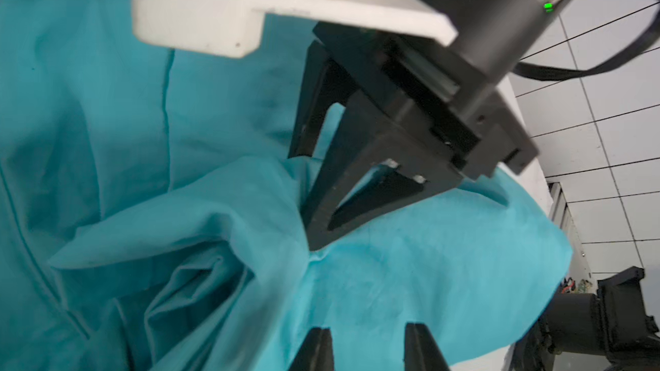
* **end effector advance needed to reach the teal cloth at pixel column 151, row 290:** 4 cm.
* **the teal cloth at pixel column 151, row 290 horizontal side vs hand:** Left.
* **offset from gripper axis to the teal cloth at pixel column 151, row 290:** 8 cm left; 3 cm down.
